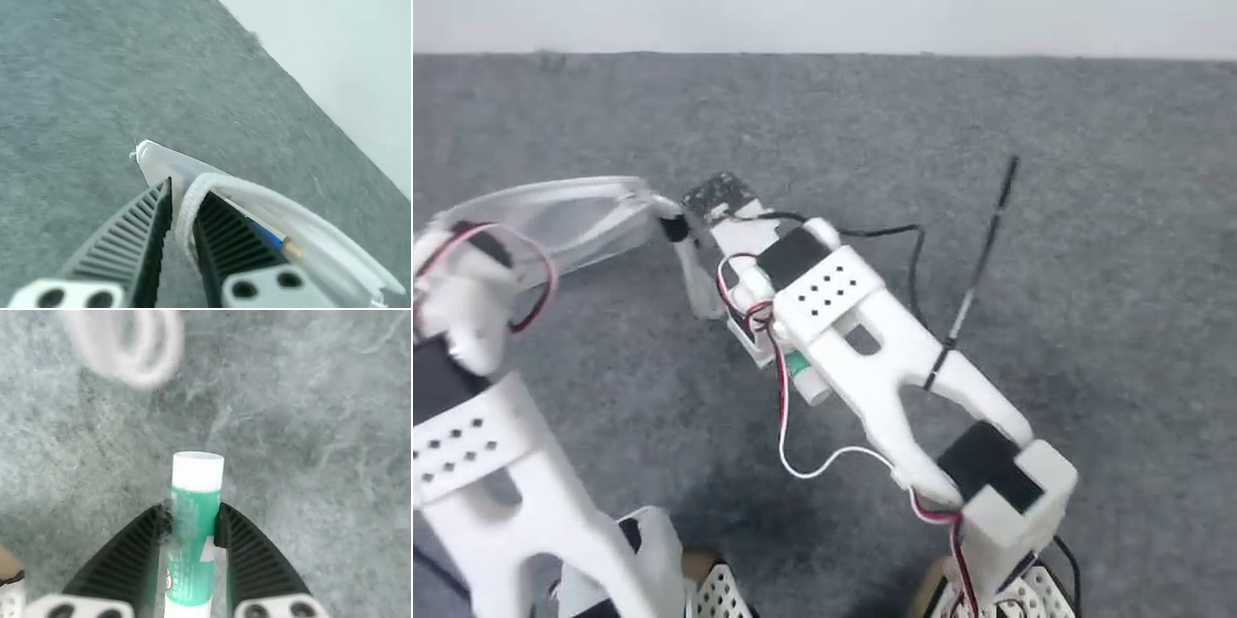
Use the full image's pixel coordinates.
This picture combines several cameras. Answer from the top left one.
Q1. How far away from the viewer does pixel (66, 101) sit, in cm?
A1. From the viewpoint of this photo, pixel (66, 101) is 31 centimeters away.

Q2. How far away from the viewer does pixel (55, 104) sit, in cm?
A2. From the viewpoint of this photo, pixel (55, 104) is 30 centimeters away.

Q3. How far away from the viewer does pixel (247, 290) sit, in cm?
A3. From the viewpoint of this photo, pixel (247, 290) is 7 centimeters away.

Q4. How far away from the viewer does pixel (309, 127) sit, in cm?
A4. From the viewpoint of this photo, pixel (309, 127) is 41 centimeters away.

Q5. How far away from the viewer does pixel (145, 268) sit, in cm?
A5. From the viewpoint of this photo, pixel (145, 268) is 9 centimeters away.

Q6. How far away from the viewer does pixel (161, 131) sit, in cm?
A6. From the viewpoint of this photo, pixel (161, 131) is 33 centimeters away.

